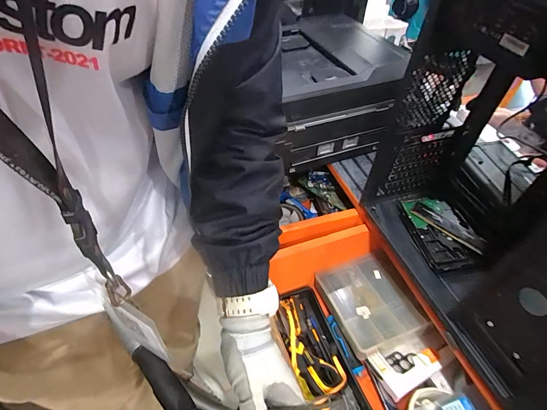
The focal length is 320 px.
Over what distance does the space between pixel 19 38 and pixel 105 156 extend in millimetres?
97

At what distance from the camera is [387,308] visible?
627 mm

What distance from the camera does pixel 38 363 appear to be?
16.68 inches

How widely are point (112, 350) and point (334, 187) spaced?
556 millimetres

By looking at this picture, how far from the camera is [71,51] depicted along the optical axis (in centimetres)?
17.2

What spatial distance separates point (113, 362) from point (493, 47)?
2.240ft

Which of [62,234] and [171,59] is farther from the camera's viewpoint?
[62,234]

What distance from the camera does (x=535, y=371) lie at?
0.39 meters

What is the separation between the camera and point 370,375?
612 millimetres

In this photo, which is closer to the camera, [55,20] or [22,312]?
[55,20]

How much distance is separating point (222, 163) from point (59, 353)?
358 mm

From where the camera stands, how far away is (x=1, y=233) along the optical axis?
0.23 metres

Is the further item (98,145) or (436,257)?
(436,257)

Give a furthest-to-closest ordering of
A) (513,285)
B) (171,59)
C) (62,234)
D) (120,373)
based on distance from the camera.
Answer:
(120,373) > (513,285) > (62,234) > (171,59)

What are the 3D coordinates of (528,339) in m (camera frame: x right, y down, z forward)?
(0.302, 0.159, 0.384)

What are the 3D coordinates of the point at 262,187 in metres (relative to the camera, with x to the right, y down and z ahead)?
(-0.012, -0.019, 0.348)

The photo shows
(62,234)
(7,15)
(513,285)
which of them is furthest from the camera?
(513,285)

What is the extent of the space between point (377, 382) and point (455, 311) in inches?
8.94

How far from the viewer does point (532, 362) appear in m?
0.39

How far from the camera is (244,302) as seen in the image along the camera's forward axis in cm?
36.7

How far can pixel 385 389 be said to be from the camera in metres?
0.58

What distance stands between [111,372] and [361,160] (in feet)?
2.14

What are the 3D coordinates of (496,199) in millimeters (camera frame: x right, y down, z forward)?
(431, -11, 628)
